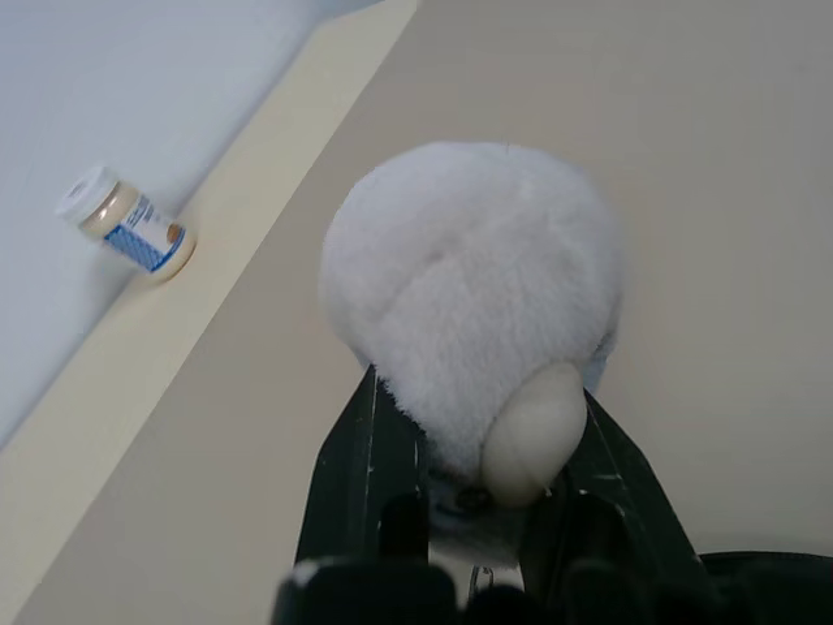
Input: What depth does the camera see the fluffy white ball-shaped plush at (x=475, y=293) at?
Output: 6.6 centimeters from the camera.
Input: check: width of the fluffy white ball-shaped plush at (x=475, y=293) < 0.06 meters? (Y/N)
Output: Y
